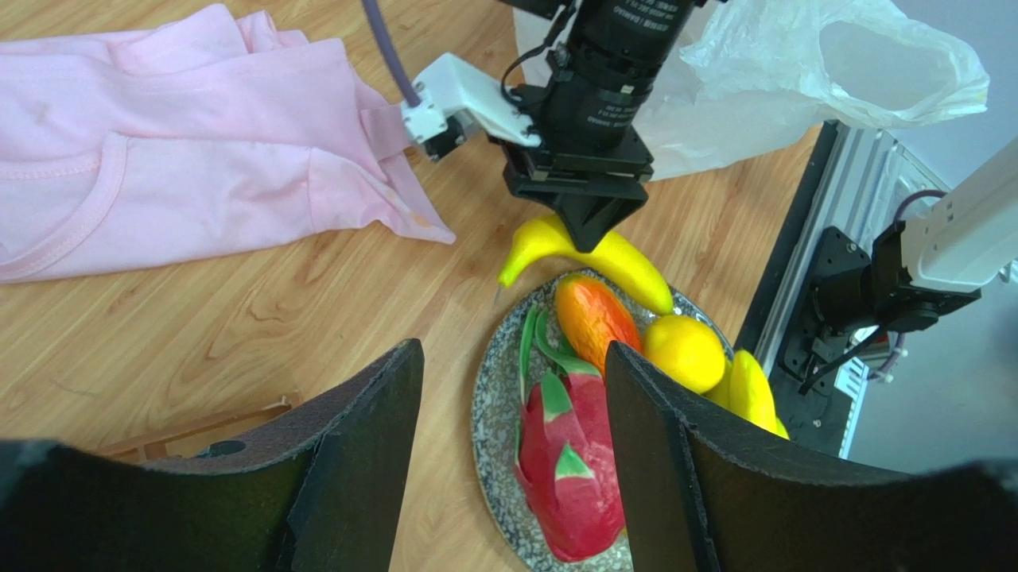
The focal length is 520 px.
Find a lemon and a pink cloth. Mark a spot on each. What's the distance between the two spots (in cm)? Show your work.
Lemon: pixel (684, 348), depth ≈ 41.1 cm
Pink cloth: pixel (203, 141), depth ≈ 36.7 cm
Gap across the image ≈ 38.9 cm
Depth gap = 41.1 - 36.7 = 4.4 cm
Total distance = sqrt(gap across the image^2 + depth gap^2) = sqrt(38.9^2 + 4.4^2) = 39.1 cm
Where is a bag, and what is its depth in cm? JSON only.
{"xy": [790, 64], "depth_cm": 33.9}
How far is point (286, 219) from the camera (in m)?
0.387
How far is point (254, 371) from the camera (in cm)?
36.7
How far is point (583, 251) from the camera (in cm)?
38.4
